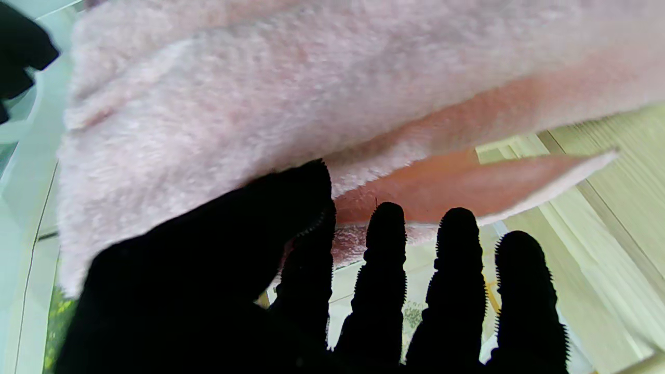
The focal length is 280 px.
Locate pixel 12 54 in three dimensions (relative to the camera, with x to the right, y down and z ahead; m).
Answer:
(-0.167, -0.068, 0.140)

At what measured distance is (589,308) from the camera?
328 mm

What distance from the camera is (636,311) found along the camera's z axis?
0.263m

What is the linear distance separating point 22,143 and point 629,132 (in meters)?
1.065

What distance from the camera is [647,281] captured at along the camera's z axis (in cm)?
24.1

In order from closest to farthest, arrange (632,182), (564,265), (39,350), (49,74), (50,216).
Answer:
(632,182) < (564,265) < (39,350) < (50,216) < (49,74)

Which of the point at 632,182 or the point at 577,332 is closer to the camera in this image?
the point at 632,182

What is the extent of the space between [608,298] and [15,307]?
859mm

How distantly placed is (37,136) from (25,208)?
7.93 inches

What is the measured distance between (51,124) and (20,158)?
10.2 centimetres

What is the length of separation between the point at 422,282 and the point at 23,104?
41.62 inches

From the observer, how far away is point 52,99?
0.722 m

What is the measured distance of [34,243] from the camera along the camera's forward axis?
1.757 feet

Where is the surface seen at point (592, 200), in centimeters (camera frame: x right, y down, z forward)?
(24.4, 1.2, 27.2)

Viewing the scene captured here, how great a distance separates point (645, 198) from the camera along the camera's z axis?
0.221 metres

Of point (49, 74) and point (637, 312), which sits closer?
point (637, 312)

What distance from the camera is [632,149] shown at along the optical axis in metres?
0.222

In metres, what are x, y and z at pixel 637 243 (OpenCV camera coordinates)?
(0.256, 0.048, 0.239)

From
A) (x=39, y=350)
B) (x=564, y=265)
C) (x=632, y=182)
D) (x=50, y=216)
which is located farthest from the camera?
(x=50, y=216)

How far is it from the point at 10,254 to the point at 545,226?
0.901 metres

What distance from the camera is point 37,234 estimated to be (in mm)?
546

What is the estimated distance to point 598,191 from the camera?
0.261 meters

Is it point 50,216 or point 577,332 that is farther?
point 50,216
